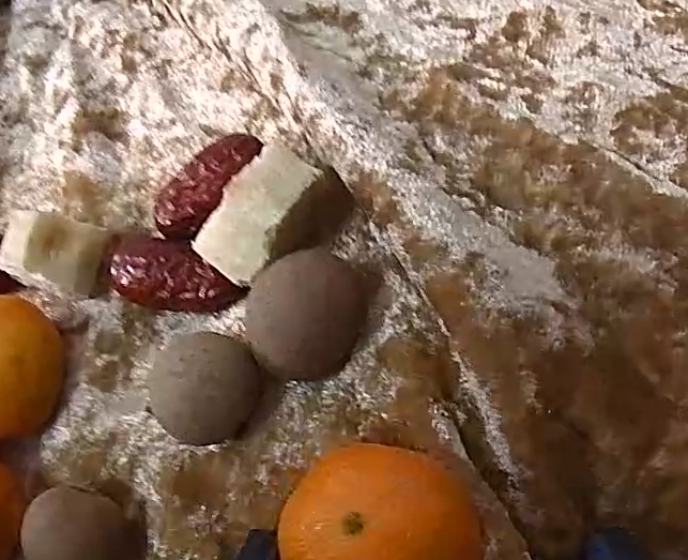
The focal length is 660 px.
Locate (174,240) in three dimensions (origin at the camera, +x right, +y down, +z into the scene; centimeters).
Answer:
(-3.8, -1.0, 14.7)

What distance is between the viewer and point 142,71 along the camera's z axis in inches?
7.36

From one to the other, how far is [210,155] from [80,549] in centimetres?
8.8

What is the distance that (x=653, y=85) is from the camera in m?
0.149

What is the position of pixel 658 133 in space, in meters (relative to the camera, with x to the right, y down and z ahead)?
(0.072, -0.037, 0.140)

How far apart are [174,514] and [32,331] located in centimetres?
5.3

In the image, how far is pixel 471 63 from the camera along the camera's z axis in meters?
0.162

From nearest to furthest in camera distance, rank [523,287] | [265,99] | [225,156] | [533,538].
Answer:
[533,538]
[523,287]
[225,156]
[265,99]

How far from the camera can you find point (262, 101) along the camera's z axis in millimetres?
168

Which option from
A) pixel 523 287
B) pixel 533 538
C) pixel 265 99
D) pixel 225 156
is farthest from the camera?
pixel 265 99

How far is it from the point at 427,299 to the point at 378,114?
5.0 cm

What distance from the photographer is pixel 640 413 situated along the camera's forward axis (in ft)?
0.359

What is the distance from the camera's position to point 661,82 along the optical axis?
15.1cm

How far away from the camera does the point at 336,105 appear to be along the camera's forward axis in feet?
0.478

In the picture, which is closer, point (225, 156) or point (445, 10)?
point (225, 156)

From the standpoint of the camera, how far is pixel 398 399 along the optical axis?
12.4cm

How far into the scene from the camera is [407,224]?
0.426 feet

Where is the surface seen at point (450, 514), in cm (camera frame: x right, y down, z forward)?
(1.6, 3.6, 9.6)

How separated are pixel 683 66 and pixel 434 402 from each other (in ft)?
0.373

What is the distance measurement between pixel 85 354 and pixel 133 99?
7.9 centimetres

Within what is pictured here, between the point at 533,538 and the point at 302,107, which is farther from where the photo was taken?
the point at 302,107

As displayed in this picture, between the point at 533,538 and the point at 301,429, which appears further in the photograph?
the point at 301,429

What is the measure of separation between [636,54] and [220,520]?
15.2 centimetres
